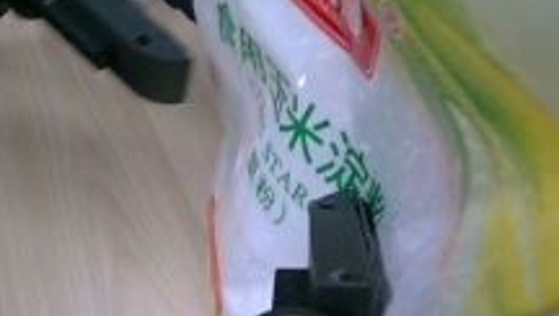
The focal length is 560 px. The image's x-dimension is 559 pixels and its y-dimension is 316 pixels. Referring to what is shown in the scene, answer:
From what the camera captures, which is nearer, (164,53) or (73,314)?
(164,53)

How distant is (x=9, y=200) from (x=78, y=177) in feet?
0.125

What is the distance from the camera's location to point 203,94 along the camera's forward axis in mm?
285

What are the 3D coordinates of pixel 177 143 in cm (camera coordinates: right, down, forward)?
(-4.8, -0.6, 27.2)

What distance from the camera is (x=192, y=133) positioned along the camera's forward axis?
273 millimetres

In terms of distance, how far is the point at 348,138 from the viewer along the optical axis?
105 millimetres

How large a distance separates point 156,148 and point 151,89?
0.127m

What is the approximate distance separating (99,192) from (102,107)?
0.182 ft

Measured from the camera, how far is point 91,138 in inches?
11.48

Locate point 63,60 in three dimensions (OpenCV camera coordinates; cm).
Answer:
(-12.5, -5.6, 33.6)

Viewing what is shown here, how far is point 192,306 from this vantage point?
0.219 m

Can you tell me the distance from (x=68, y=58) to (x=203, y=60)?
3.58 inches

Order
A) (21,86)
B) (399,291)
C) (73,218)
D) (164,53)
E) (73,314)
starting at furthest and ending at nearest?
(21,86), (73,218), (73,314), (164,53), (399,291)

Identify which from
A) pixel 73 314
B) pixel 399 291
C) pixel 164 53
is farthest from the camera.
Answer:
pixel 73 314

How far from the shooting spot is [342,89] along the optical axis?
0.107 meters

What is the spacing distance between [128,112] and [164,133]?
30 millimetres

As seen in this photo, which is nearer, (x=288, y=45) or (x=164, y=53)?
(x=288, y=45)

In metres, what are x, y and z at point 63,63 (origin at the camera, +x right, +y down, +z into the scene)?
(-0.124, -0.054, 0.335)

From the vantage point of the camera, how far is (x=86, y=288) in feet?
0.782

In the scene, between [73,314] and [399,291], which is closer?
[399,291]

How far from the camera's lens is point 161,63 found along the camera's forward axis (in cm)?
14.2

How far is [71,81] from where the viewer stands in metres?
0.323

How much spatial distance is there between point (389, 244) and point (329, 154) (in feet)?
0.099
